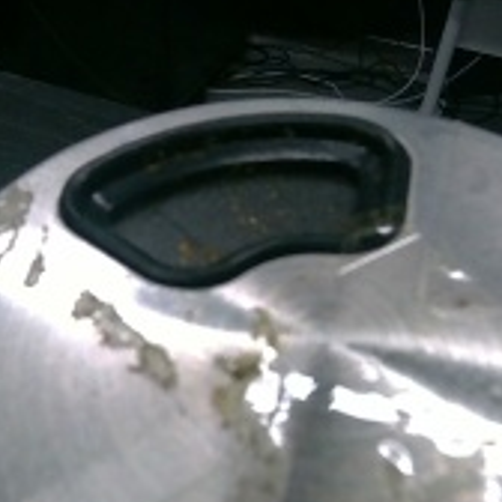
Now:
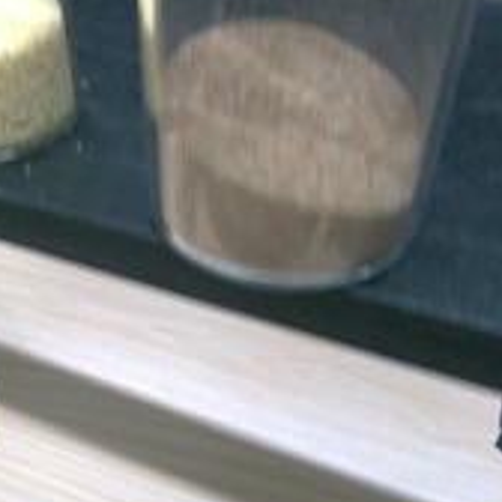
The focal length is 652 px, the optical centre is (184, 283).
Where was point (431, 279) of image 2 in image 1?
out of view
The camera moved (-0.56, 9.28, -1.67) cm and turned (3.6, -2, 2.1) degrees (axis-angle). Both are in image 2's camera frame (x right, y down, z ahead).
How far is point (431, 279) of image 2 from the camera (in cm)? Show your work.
In image 1: out of view, so can't triangulate
Depth ≈ 12.8 cm
